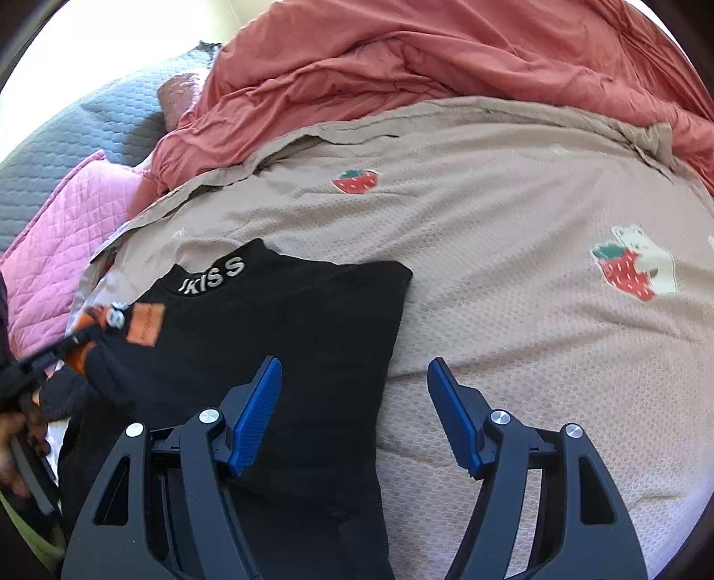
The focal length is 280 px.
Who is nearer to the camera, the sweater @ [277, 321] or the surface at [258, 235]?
sweater @ [277, 321]
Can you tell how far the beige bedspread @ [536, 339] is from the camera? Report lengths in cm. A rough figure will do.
14
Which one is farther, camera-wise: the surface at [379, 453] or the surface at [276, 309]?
surface at [276, 309]
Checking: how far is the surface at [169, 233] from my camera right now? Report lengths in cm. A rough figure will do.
39
